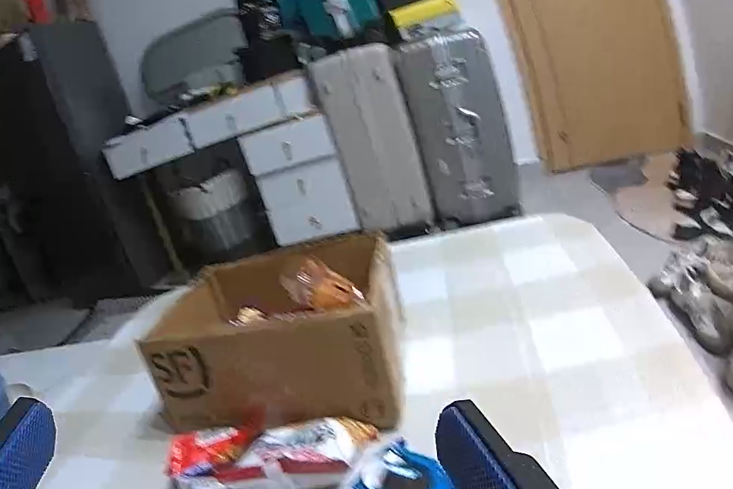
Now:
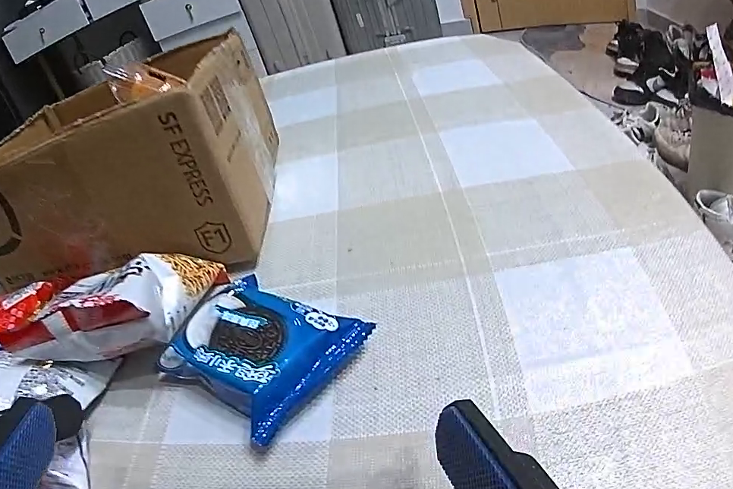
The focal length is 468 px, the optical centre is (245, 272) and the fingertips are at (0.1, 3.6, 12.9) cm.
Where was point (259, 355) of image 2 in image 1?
out of view
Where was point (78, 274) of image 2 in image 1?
[260, 425]
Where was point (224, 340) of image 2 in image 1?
[392, 485]
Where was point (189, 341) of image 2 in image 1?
[366, 485]
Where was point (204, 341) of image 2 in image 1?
[378, 485]
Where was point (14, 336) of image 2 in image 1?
[229, 473]
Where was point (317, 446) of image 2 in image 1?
out of view
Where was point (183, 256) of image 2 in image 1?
[348, 419]
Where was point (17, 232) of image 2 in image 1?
[206, 385]
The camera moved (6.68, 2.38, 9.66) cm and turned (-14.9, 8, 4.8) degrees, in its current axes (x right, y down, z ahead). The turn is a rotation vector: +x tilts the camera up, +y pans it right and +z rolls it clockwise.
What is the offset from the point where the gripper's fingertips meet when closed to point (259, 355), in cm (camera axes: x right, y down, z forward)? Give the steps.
Same point in image 1: out of view, so can't triangulate
Estimated depth ≈ 17.8 cm
Right of the camera = (x − centre x) × depth / focal length = (259 − 245) × 17.8 / 468 = 0.5 cm
Down from the camera = (y − centre y) × depth / focal length = (355 − 272) × 17.8 / 468 = 3.2 cm
From the fingertips = (right, down, depth) − fingertips = (0.5, 3.2, 17.8) − (0.1, 3.6, 12.9) = (0.4, -0.4, 4.9) cm
Between the fingers? no
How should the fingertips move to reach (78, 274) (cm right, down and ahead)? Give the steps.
Same point in image 1: (260, 425)
Lens distortion: too large to triangulate
Estimated depth ≈ 28.8 cm
Right of the camera ≈ -10.7 cm
Down from the camera ≈ 0.2 cm
From the fingertips = (right, down, depth) − fingertips = (-10.7, 0.2, 28.8) − (0.1, 3.6, 12.9) = (-10.8, -3.4, 15.9) cm
Between the fingers? no
